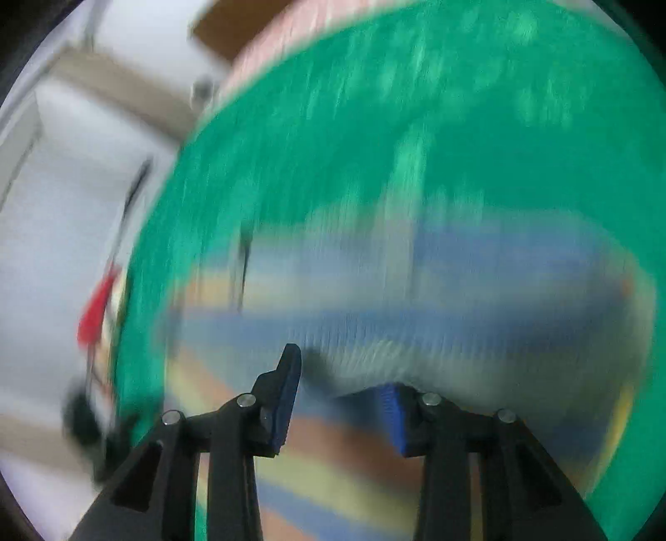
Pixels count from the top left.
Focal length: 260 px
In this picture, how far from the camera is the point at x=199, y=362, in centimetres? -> It's 22.8 centimetres away.
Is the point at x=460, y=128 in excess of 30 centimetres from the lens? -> no
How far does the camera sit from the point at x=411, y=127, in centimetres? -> It's about 16.9 centimetres away.
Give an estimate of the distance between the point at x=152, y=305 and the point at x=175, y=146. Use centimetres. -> I get 202.8 centimetres.
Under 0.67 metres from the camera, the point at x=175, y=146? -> no
